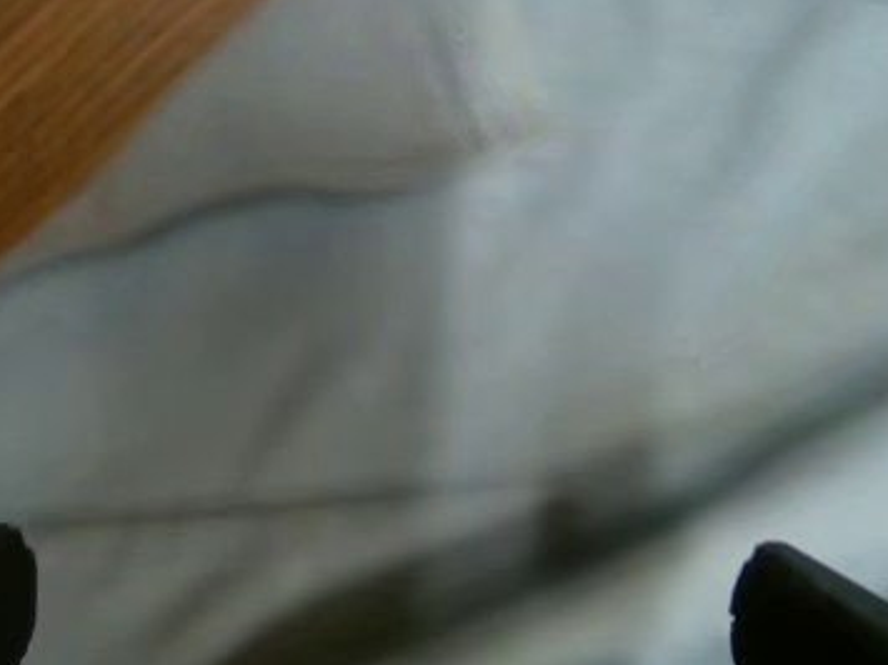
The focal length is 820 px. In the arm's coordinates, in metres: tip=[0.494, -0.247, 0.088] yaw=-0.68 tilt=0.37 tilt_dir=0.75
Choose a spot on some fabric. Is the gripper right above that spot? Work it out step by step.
Fabric: pixel (534, 228)
Spot straight below the gripper: (364, 403)
Offset right in the picture ~ 0.037 m
Offset up in the picture ~ 0.039 m
Picture right, in the arm's axes = (cos(yaw), sin(yaw)) = (cos(-0.68), sin(-0.68)) = (0.778, -0.629)
Picture up, in the arm's axes = (-sin(yaw), cos(yaw)) = (0.629, 0.778)
Move = offset right * picture right + offset up * picture up = 0.037 * (0.778, -0.629) + 0.039 * (0.629, 0.778) = (0.053, 0.007) m
Target = tip + move = (0.494, -0.247) + (0.053, 0.007) = (0.547, -0.240) m
Length of the move = sqrt(0.053**2 + 0.007**2) = 0.053 m
Lined up (within 0.02 m)? 0.053 >= 0.02, so no
